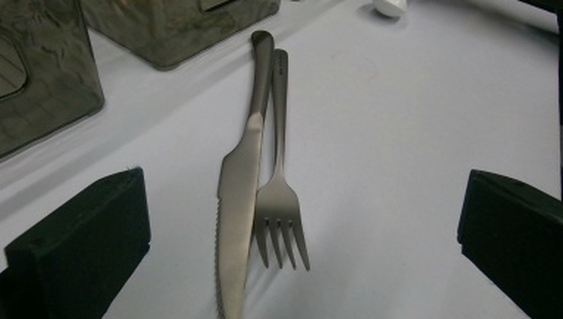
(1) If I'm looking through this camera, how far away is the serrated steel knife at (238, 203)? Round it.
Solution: About 6 inches.
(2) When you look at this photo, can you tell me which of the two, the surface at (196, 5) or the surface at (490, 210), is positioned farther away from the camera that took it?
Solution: The surface at (196, 5).
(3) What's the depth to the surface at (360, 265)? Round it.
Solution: About 6 inches.
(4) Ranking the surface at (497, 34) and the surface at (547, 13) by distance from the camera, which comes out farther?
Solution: The surface at (547, 13).
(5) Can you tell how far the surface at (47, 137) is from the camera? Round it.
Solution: About 7 inches.
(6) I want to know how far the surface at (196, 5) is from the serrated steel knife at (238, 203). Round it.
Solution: About 5 inches.
